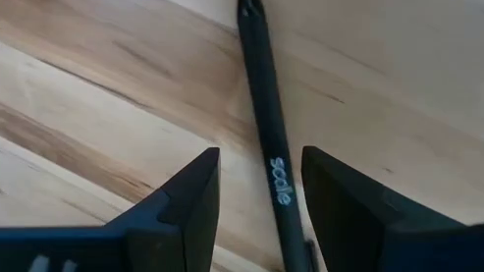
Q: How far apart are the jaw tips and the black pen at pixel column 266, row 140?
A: 0.7 cm
